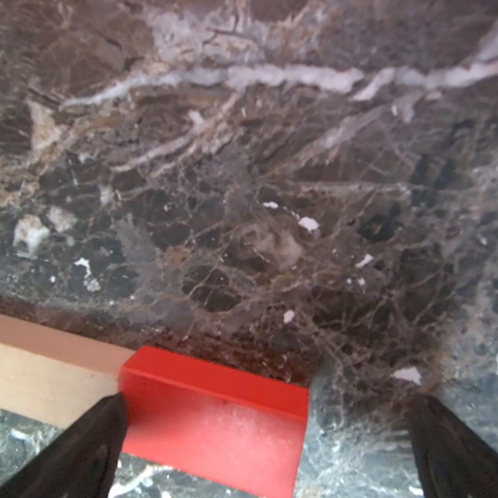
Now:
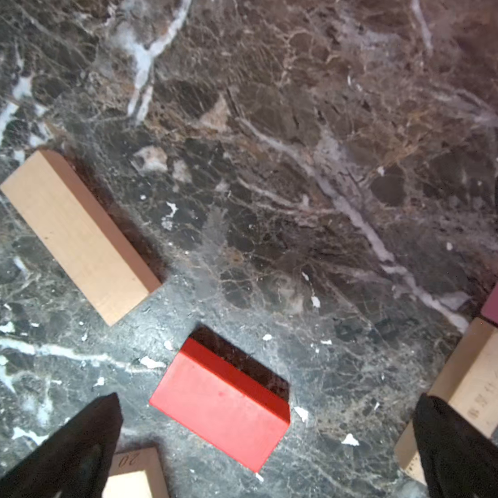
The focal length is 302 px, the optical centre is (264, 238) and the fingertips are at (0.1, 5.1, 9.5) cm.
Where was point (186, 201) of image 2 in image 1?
[89, 244]
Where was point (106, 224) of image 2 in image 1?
[41, 337]
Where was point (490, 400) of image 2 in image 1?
out of view
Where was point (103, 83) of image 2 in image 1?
out of view
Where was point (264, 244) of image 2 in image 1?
[196, 213]
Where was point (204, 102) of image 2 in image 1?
[22, 127]
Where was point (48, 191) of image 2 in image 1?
out of view
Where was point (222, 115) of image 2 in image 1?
[46, 121]
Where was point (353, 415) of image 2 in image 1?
[483, 325]
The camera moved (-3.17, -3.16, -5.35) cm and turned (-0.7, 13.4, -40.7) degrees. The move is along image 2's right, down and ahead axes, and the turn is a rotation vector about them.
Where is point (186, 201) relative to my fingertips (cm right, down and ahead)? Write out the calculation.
Same point in image 1: (89, 244)
Lens distortion: small
Corrected for the turn = (89, 244) rotated by (0.7, -13.4, 40.7) degrees = (34, 78)
Disparity in x = 34 - 186 = -152 px
Pixels from centre = 34 - 264 = -230 px
Depth = (focal length * move right - pixels from centre * move ahead) / disparity = (302 * (-3.17) - (-230) * (-5.35)) / (-152) = (-957.34 - 1230.5) / (-152) = -2187.84 / (-152) = 14.4 cm
Right of the camera ≈ -3.7 cm
Down from the camera ≈ -1.6 cm
Offset = (right, down, depth) - fingertips = (-3.7, -1.6, 14.4) - (0.1, 5.1, 9.5) = (-3.8, -6.7, 4.9) cm
Would closing now pinch that exact spot? no
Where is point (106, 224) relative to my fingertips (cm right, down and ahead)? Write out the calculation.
Same point in image 1: (41, 337)
Lens distortion: small
Corrected for the turn = (41, 337) rotated by (0.7, -13.4, 40.7) degrees = (-103, 117)
Disparity in x = -103 - 106 = -209 px
Pixels from centre = -103 - 264 = -367 px
Depth = (focal length * move right - pixels from centre * move ahead) / disparity = (302 * (-3.17) - (-367) * (-5.35)) / (-209) = (-957.34 - 1963.45) / (-209) = -2920.79 / (-209) = 14.0 cm
Right of the camera = (x - centre x) * depth / focal length = (106 - 264) * 14.0 / 302 = -7.3 cm
Down from the camera = (y - centre y) * depth / focal length = (224 - 238) * 14.0 / 302 = -0.6 cm
Offset = (right, down, depth) - fingertips = (-7.3, -0.6, 14.0) - (0.1, 5.1, 9.5) = (-7.4, -5.7, 4.5) cm
Would closing now pinch that exact spot? no
